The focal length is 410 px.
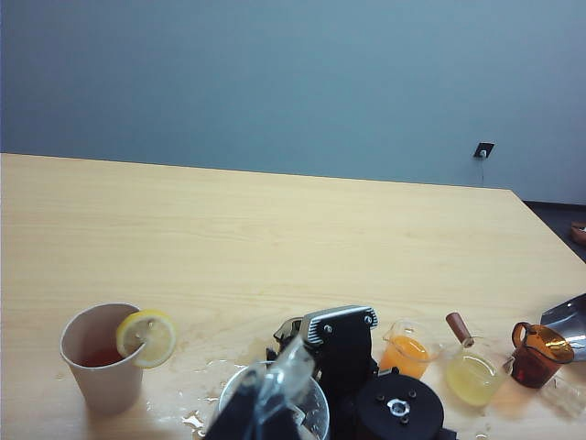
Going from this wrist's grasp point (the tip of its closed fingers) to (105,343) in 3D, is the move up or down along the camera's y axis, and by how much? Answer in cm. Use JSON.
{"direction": "down", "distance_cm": 8.3}

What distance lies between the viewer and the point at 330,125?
1.94 meters

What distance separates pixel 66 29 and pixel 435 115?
1.60 meters

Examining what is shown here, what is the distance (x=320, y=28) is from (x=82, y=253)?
1.40 meters

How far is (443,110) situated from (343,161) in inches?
21.12

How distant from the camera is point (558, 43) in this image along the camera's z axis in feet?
6.32

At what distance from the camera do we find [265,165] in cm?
198.4

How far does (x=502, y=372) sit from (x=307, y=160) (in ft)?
5.22

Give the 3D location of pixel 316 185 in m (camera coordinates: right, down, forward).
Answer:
(0.031, -0.072, 0.844)

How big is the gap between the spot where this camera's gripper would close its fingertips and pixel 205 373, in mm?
405

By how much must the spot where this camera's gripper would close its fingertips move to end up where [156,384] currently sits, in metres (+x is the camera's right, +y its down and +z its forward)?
(-0.145, 0.136, 0.350)

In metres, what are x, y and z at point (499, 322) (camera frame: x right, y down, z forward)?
(0.294, 0.150, 0.619)

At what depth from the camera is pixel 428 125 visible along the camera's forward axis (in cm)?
205.7

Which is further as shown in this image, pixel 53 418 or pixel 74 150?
pixel 74 150

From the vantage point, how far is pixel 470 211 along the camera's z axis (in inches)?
34.39

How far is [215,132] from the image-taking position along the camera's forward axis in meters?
1.83

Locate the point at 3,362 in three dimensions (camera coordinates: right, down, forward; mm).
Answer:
(-310, 147, 432)

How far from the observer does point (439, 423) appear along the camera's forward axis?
0.29 m

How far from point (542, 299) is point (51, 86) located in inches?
69.10

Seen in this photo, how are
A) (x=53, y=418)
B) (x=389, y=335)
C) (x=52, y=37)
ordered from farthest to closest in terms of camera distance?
(x=52, y=37), (x=389, y=335), (x=53, y=418)

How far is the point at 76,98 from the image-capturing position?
5.383ft

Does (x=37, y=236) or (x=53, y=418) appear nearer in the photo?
(x=53, y=418)

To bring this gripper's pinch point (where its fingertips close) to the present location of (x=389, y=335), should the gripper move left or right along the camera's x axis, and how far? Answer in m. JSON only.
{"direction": "right", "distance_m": 0.119}

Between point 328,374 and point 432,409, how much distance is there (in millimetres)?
107

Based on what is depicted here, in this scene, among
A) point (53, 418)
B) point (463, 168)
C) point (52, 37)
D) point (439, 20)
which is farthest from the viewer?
point (463, 168)

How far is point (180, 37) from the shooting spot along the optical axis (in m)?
1.57

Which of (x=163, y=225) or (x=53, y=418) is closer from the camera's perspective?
(x=53, y=418)
